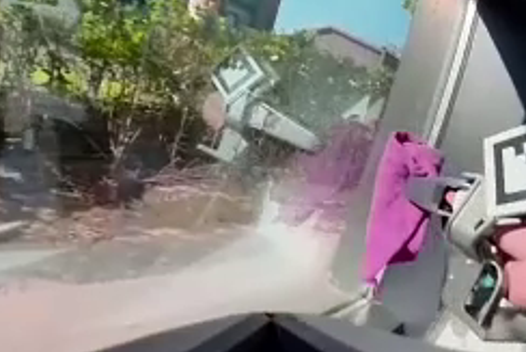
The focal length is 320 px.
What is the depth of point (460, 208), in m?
0.225
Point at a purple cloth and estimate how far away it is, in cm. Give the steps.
Location: (395, 238)
Opposite edges: (384, 269), (417, 139)
Size in pixels = √((417 − 384)² + (269 − 139)²) = 134 px
Physical size ≈ 14.7 cm
Distance = focal length × physical size ÷ size in pixels = 320 × 14.7 ÷ 134 = 35.1 cm
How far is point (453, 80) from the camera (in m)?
0.472
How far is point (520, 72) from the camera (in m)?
0.410
